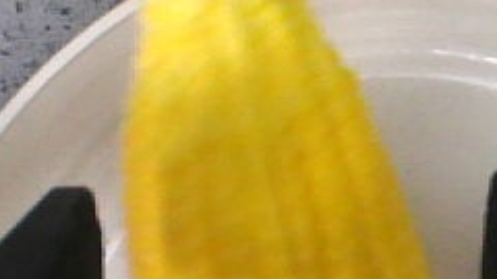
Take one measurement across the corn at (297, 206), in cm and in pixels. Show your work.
Actual span ≈ 3.8 cm
Edge pixels: (131, 251), (395, 181)
Span in pixels = √((395 − 131)² + (251 − 181)²) = 273 px
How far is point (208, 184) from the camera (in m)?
0.13
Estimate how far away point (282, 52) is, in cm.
13.9
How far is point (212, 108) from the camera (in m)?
0.13
